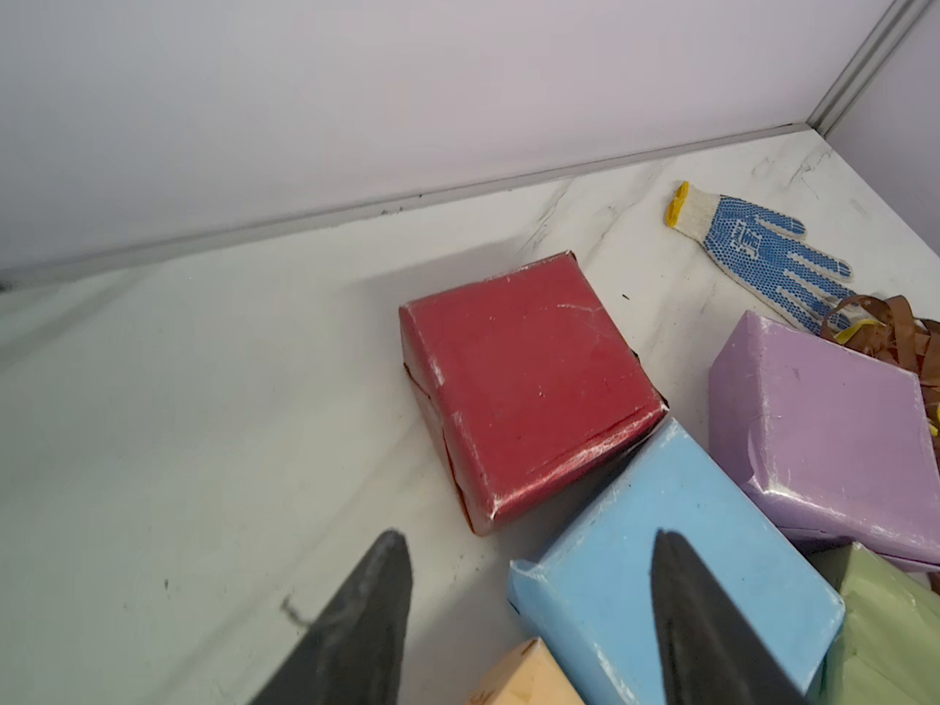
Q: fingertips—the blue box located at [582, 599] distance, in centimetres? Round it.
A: 18 centimetres
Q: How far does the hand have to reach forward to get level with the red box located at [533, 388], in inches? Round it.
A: 7 inches
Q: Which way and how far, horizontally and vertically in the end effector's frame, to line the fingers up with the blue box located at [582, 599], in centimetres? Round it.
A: right: 2 centimetres, down: 16 centimetres
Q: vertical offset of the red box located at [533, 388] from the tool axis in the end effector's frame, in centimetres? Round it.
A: down: 11 centimetres
